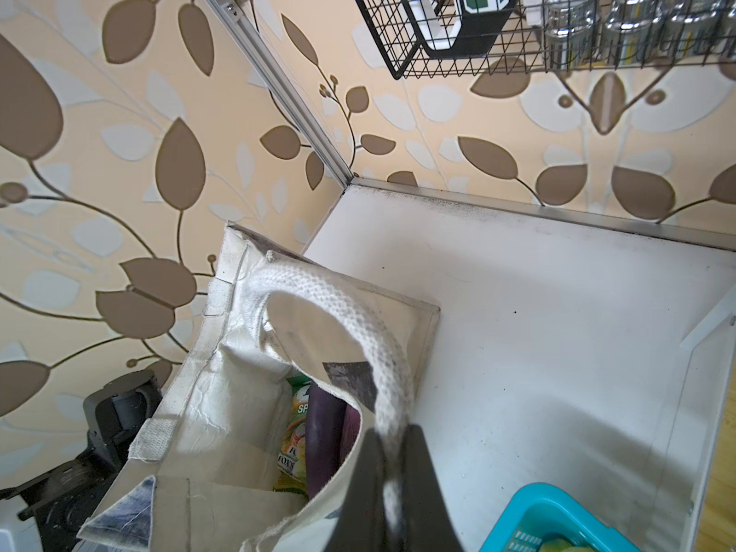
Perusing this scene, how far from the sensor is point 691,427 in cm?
29.8

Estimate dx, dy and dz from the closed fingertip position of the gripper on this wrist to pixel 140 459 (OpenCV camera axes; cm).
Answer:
(-22.8, 12.0, 23.5)

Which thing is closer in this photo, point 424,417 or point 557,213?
point 424,417

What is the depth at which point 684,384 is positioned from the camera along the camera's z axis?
31.4 cm

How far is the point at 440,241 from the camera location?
0.58m

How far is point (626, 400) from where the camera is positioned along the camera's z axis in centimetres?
33.4

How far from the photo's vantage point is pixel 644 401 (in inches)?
12.84

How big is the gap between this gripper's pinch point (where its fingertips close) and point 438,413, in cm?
37.7

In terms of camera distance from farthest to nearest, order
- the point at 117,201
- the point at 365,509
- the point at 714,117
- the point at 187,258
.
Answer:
1. the point at 187,258
2. the point at 117,201
3. the point at 714,117
4. the point at 365,509

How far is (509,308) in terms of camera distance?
45.2cm

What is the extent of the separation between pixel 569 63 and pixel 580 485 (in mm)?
383

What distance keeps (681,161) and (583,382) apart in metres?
0.28

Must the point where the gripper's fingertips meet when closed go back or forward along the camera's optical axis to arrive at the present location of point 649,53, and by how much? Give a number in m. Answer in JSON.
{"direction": "forward", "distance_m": 0.059}

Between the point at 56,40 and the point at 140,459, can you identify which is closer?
the point at 140,459

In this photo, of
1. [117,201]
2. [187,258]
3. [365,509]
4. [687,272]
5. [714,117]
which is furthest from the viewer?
[187,258]

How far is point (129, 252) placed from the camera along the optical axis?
59.2 cm

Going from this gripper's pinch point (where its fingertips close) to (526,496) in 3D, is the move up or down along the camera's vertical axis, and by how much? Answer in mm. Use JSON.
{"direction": "down", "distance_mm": 133}

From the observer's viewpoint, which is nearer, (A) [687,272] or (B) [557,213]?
(A) [687,272]

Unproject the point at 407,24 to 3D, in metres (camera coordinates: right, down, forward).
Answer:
(0.031, -0.181, 0.231)

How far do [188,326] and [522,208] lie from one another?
0.71 meters

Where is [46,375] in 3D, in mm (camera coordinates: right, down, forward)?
(-527, 153, 566)

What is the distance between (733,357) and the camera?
0.20m

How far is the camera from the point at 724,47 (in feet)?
0.44

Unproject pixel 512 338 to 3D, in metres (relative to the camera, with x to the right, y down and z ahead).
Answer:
(0.209, 0.083, 0.430)

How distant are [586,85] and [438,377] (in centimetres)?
39.8

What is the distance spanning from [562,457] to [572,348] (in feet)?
0.41

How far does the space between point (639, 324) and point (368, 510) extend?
45.1 centimetres
